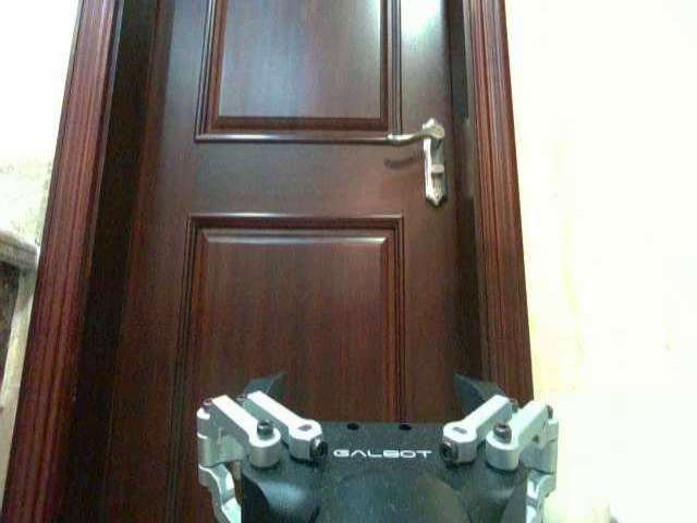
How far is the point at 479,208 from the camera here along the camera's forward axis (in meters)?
0.64

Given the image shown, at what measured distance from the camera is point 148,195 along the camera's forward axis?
29.31 inches

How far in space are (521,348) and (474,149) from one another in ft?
0.93

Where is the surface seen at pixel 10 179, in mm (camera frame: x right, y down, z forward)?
(-604, -115, 620)

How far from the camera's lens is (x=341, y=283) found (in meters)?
0.71

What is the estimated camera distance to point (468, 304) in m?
0.67

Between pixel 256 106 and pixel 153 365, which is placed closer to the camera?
pixel 153 365

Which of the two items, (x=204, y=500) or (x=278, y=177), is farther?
(x=278, y=177)

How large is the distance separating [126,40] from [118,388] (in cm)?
52.6

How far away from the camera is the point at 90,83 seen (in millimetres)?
669

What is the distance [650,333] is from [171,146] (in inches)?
37.22

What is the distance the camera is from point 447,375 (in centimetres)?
67.3

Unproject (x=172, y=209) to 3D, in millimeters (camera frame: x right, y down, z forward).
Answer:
(-379, -89, 739)

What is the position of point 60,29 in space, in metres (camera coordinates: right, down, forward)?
(-0.579, -0.349, 0.695)

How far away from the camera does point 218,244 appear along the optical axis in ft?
2.39

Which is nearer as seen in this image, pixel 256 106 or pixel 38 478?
pixel 38 478

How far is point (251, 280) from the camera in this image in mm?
714

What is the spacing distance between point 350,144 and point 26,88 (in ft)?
2.03

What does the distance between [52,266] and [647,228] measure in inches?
40.43

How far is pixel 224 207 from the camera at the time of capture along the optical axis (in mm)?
740

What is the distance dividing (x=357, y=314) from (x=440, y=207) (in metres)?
0.24
